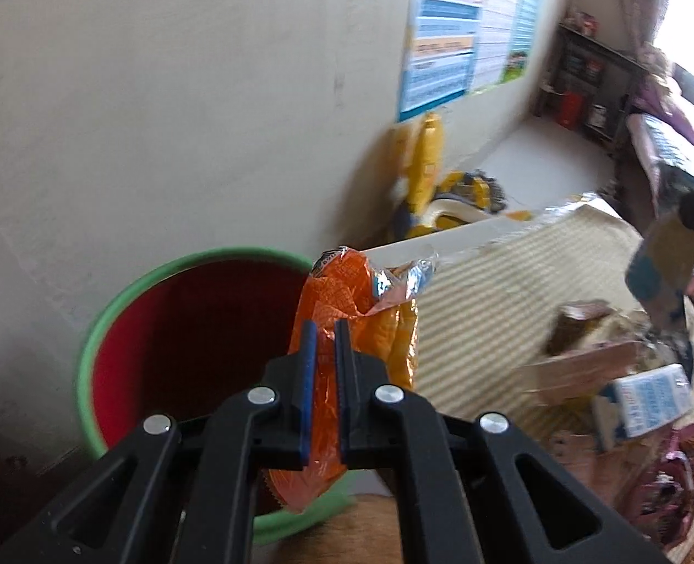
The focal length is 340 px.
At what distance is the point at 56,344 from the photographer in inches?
12.83

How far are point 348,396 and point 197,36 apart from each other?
0.365 m

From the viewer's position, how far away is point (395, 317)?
13.4 centimetres

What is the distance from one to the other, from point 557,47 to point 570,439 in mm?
2597

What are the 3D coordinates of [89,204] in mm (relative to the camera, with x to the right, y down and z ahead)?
(-277, -76, 280)

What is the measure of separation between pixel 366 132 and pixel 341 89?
0.135 meters

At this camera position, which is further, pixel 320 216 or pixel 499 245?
pixel 320 216

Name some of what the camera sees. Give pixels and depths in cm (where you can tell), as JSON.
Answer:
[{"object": "purple wrapper", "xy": [671, 482]}, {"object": "blue wrapper", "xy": [660, 267]}, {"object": "striped tablecloth", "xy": [495, 295], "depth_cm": 32.8}, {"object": "brown packet", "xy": [578, 325], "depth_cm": 25.3}, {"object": "orange snack wrapper", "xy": [341, 306], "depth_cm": 13.7}]

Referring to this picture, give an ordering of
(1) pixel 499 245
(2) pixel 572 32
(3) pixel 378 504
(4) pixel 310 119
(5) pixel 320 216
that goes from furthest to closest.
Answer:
(2) pixel 572 32
(5) pixel 320 216
(4) pixel 310 119
(1) pixel 499 245
(3) pixel 378 504

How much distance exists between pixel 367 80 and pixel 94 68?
44.4cm

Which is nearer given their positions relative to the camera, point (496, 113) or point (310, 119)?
point (310, 119)

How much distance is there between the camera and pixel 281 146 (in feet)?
1.519

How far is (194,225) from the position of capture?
42.3 centimetres

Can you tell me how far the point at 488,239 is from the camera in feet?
1.249

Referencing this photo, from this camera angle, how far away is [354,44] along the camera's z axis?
17.09 inches

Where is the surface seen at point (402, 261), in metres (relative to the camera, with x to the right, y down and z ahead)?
(0.057, -0.020, 0.346)

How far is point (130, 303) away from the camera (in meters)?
0.258

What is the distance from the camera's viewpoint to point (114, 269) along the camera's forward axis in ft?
1.162
